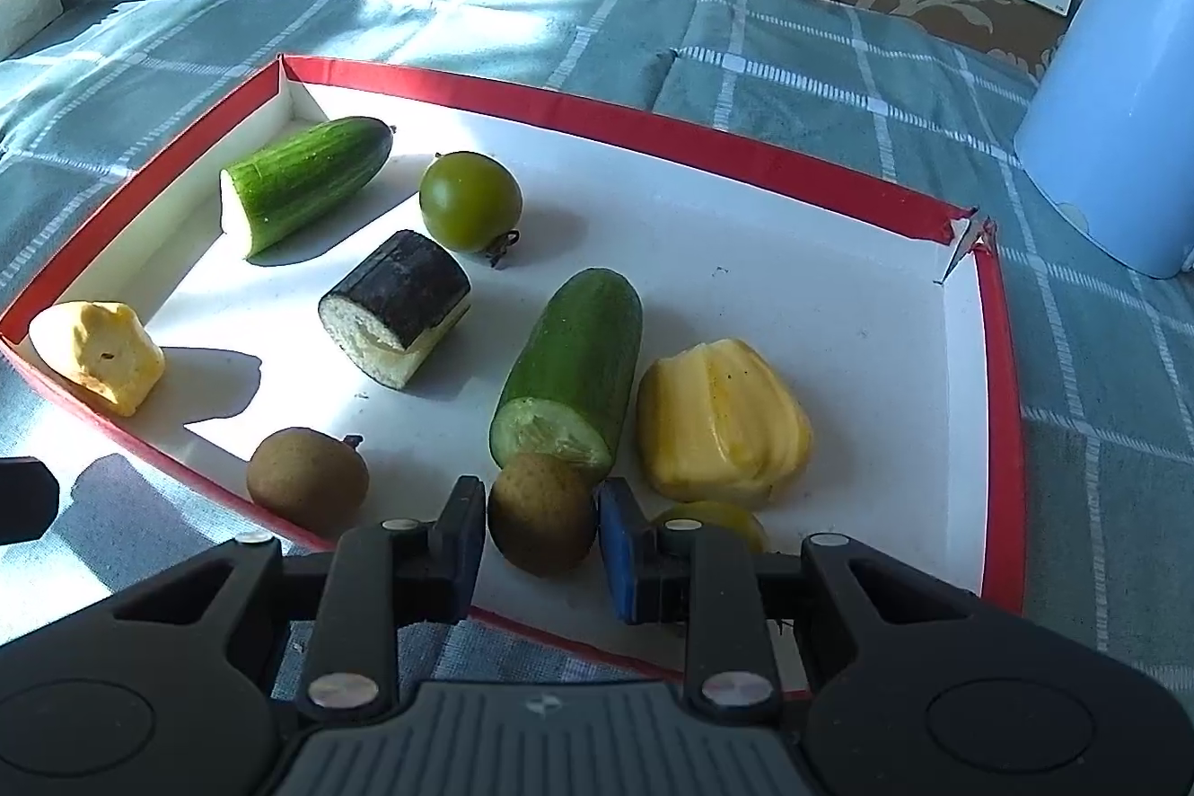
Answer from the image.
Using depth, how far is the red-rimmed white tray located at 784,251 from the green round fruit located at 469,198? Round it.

12 cm

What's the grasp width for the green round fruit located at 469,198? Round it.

4 cm

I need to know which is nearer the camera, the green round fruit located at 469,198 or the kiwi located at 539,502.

the kiwi

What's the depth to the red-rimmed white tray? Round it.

25 cm

